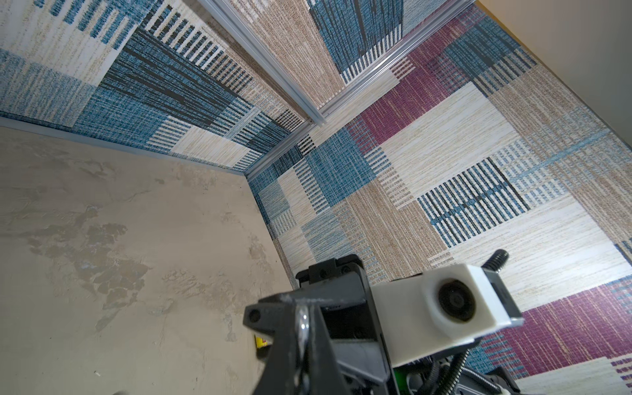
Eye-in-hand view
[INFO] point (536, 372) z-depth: 0.553 meters
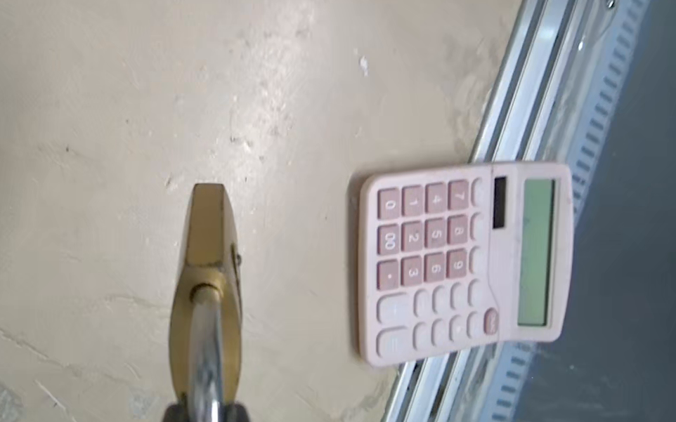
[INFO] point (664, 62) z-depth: 0.478 meters
